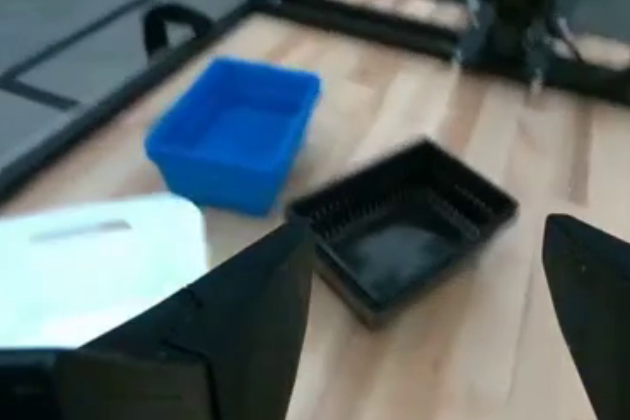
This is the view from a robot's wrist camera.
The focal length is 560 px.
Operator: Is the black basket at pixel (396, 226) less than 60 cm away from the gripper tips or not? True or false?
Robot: true
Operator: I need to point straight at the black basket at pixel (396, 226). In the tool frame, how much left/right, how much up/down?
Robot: 0.7 cm to the right, 18.5 cm down
